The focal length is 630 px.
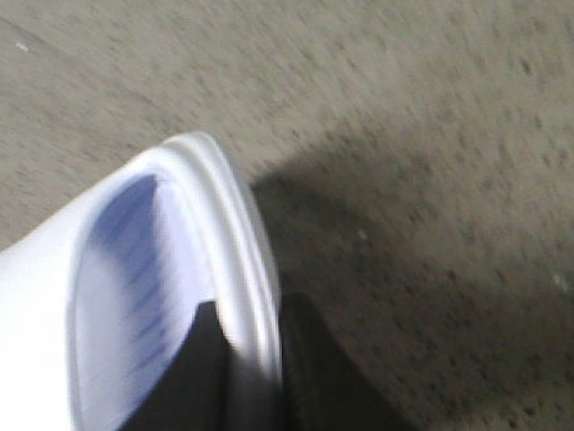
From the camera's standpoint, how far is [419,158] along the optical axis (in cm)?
20.9

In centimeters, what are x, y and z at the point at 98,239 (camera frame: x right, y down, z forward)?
(-4.9, 0.6, 16.0)

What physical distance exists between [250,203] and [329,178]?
0.370ft

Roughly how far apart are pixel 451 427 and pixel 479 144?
0.274ft

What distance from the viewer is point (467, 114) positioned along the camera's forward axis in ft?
0.667

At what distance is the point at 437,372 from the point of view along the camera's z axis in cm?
18.6

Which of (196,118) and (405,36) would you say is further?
(196,118)

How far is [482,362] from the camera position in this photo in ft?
0.593

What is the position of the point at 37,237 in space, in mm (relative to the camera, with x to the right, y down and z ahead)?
(-73, 7, 181)

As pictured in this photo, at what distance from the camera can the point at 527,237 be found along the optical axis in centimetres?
18.3

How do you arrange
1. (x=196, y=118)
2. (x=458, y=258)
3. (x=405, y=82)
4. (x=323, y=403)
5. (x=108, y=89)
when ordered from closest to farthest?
(x=323, y=403) < (x=458, y=258) < (x=405, y=82) < (x=196, y=118) < (x=108, y=89)

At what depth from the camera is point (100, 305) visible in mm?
161

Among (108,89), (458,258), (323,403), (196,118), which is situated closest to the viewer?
(323,403)

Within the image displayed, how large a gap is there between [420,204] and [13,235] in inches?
9.38

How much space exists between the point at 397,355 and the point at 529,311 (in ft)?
0.131

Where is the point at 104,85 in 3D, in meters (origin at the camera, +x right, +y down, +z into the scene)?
(-0.098, -0.070, 0.331)

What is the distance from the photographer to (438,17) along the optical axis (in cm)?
21.9

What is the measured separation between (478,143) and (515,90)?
1.9 cm

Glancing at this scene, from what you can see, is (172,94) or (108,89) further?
(108,89)

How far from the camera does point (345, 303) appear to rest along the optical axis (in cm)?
20.9

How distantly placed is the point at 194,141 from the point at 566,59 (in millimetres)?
122

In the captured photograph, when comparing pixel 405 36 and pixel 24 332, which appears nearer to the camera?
pixel 24 332

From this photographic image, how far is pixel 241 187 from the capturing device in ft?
0.393
